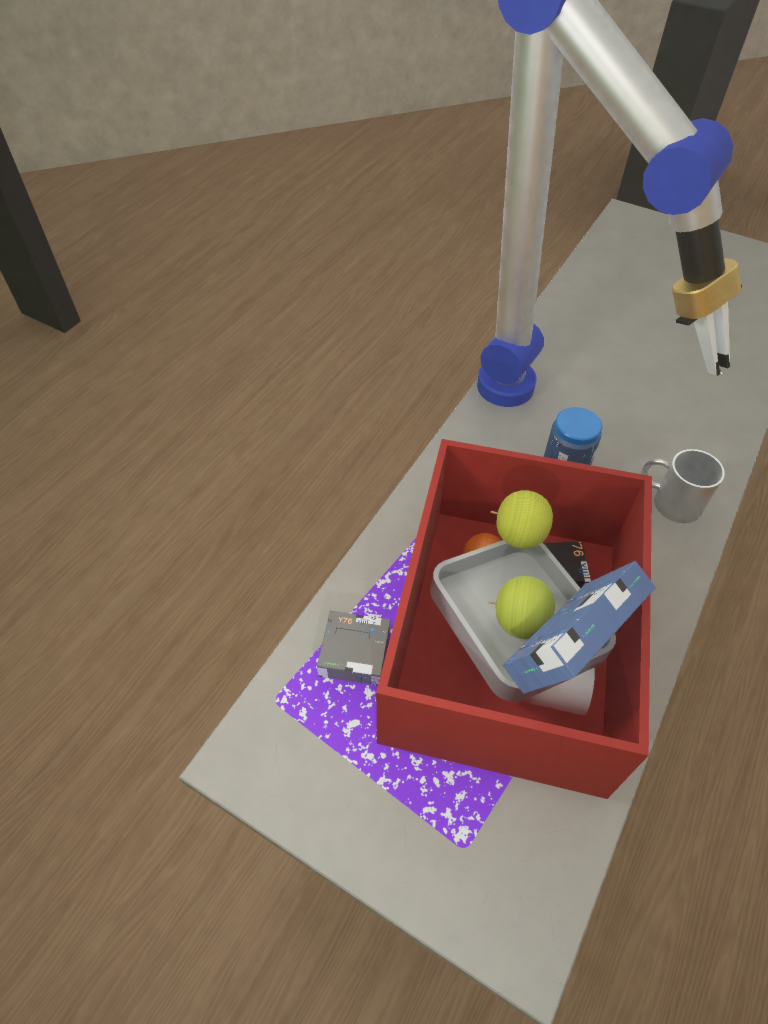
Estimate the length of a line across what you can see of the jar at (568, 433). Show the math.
Real size ≈ 7.6 cm
Edge pixels: (551, 428), (598, 442)
Size in pixels = √((598 - 551)² + (442 - 428)²) = 49 px
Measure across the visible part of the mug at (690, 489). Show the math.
Real size ≈ 10.2 cm
Edge pixels: (675, 455), (701, 514)
Size in pixels = √((701 - 675)² + (514 - 455)²) = 64 px
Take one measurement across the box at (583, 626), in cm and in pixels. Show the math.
Real size ≈ 20.6 cm
Edge pixels: (520, 688), (641, 570)
Size in pixels = √((641 - 520)² + (688 - 570)²) = 169 px
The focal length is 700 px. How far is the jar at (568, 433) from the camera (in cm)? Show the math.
Distance from the camera = focal length × real size / size in pixels = 700 × 7.6 / 49 = 108.6 cm
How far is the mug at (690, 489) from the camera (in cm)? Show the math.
Distance from the camera = focal length × real size / size in pixels = 700 × 10.2 / 64 = 111.6 cm
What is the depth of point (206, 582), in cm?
179.0
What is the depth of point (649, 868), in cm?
139.9
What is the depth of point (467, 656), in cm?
100.1
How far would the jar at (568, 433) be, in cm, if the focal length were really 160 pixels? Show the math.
Distance from the camera = focal length × real size / size in pixels = 160 × 7.6 / 49 = 24.8 cm
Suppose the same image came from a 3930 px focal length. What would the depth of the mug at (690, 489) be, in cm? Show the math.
Distance from the camera = focal length × real size / size in pixels = 3930 × 10.2 / 64 = 626.3 cm
